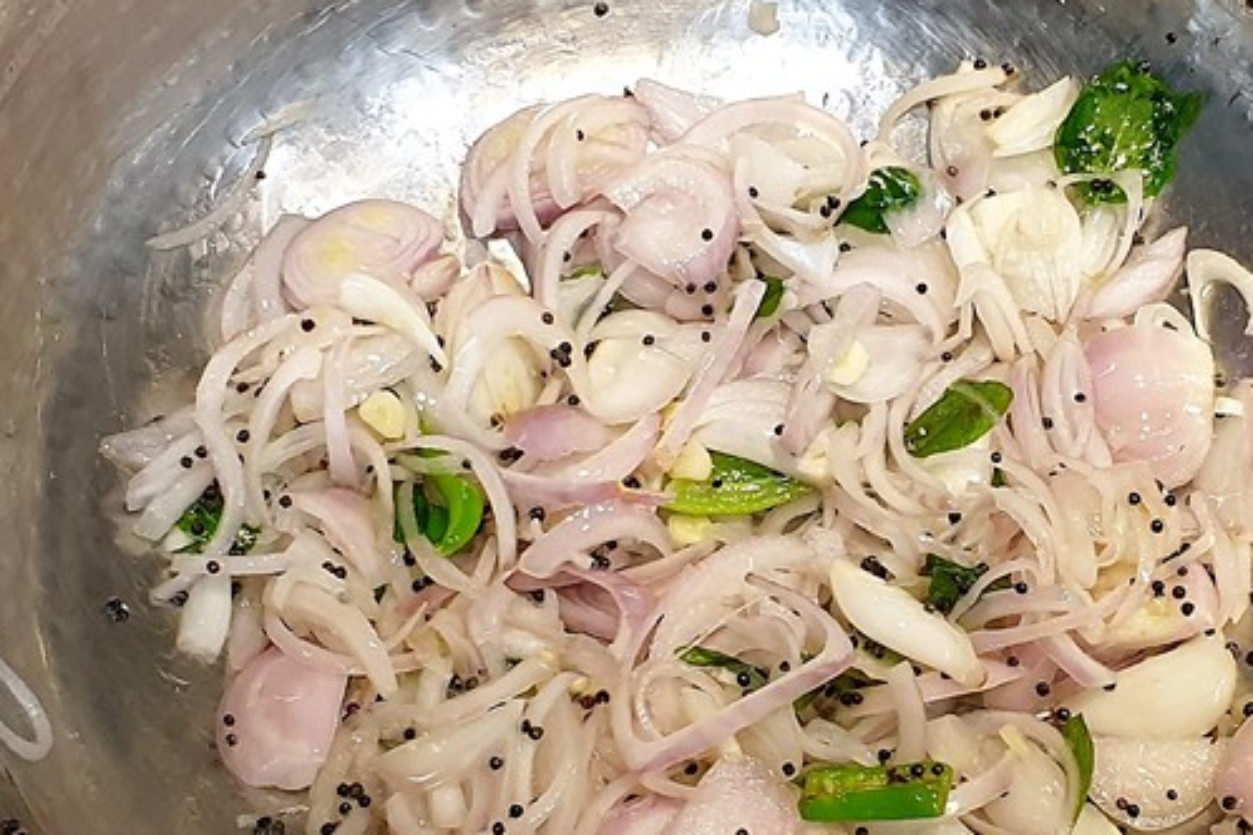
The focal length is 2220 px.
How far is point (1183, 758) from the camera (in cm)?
34.4
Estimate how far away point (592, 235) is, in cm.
37.7
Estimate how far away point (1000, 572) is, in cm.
34.8
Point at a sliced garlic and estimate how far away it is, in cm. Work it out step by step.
Position in the image: (904, 624)
Opposite edges: (829, 574), (987, 677)
Apparent size = sqrt((987 - 829)**2 + (677 - 574)**2) = 189 px
Physical size ~ 2.9 cm
Depth = focal length * physical size / apparent size = 2220 * 2.9 / 189 = 34.1 cm
